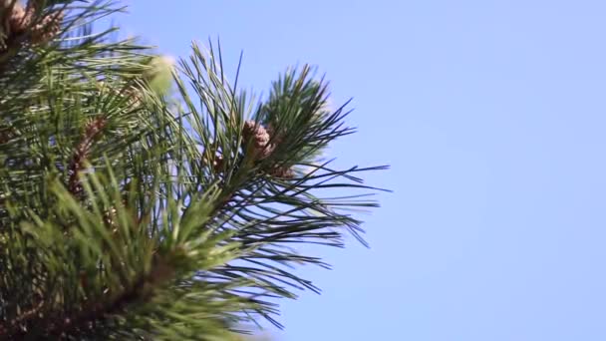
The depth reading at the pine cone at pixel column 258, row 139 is 1.25 meters.
